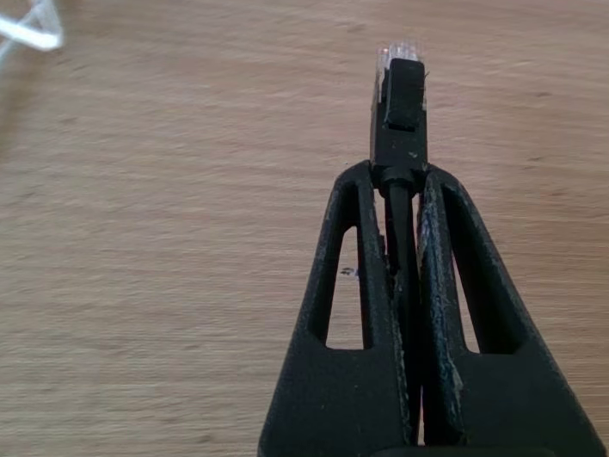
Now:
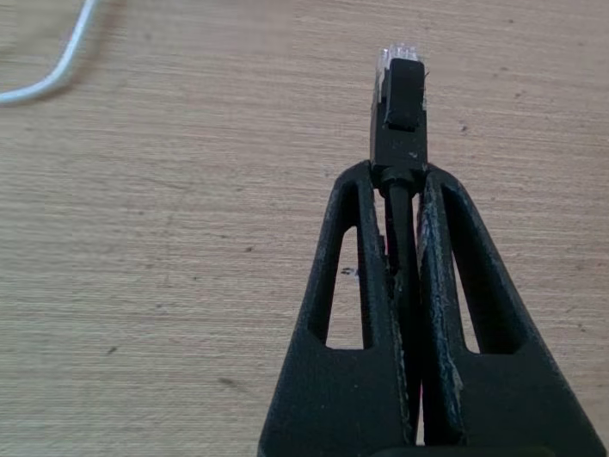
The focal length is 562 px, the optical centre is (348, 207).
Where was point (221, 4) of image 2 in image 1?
[168, 75]
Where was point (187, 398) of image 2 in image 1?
out of view
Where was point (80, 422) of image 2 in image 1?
out of view
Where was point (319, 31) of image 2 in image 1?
[298, 111]
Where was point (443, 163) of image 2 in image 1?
hidden
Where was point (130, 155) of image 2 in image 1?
[31, 301]
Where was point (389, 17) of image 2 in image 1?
hidden
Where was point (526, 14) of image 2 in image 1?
[559, 84]
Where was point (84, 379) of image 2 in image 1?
out of view
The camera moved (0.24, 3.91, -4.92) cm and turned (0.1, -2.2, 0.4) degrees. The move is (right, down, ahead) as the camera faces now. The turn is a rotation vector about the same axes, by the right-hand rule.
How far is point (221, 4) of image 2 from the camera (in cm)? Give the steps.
Match in image 1: (168, 75)
Lens distortion: small
With the camera's turn undone = (168, 75) rotated by (-0.1, 2.2, -0.4) degrees = (191, 79)
Shift in y = 79 - 4 = 75 px
Pixels from centre = 79 - 207 = -128 px
Depth = (focal length * move down - pixels from centre * move ahead) / shift = (562 * 3.91 - (-128) * (-4.92)) / 75 = (2197.42 - 629.76) / 75 = 1567.66 / 75 = 20.9 cm
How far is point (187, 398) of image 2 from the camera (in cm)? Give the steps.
Match in image 1: out of view, so can't triangulate
Depth ≈ 15.4 cm
